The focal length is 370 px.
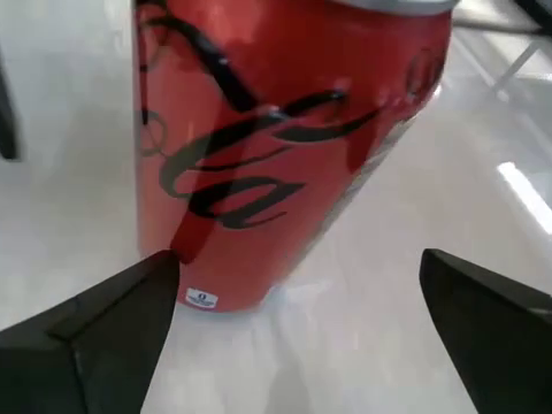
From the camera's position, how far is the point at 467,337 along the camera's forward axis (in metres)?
0.088

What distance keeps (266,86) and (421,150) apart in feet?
0.669

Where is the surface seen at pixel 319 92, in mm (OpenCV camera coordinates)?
(7, -20, 65)

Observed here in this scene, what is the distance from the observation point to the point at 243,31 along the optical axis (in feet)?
0.199

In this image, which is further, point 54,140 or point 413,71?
point 54,140

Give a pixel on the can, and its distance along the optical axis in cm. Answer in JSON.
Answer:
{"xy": [269, 150], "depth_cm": 7.3}

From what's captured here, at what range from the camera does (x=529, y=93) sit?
33.2 centimetres

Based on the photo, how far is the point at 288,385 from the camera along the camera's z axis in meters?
0.140

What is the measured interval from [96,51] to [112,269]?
5.48 inches

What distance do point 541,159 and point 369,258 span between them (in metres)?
0.186

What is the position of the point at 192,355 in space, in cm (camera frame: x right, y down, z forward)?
(-3.1, 5.5, 13.7)

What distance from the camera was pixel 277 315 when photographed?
0.154 metres

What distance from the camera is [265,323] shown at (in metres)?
0.151

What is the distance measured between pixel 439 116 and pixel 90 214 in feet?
0.783

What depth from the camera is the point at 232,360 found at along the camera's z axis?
0.459 ft

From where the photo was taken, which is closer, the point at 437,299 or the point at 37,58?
the point at 437,299

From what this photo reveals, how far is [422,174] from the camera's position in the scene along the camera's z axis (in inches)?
9.07

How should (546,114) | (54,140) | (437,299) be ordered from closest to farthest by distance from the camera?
(437,299)
(54,140)
(546,114)
